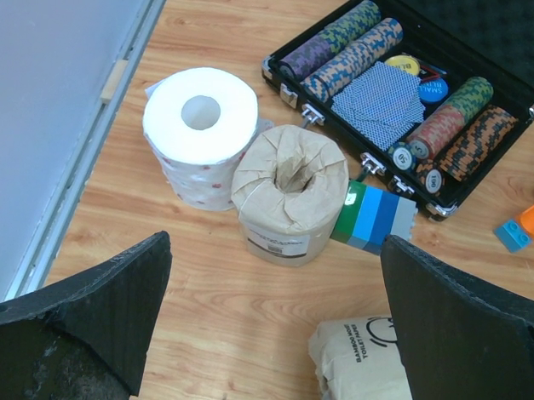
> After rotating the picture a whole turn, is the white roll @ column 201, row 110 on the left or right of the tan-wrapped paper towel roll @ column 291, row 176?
left
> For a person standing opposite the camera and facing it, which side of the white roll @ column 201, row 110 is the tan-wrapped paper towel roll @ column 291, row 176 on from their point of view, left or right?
left
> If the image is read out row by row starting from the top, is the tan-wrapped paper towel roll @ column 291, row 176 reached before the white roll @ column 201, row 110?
no
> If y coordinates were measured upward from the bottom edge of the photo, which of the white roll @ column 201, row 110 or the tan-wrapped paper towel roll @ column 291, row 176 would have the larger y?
the white roll
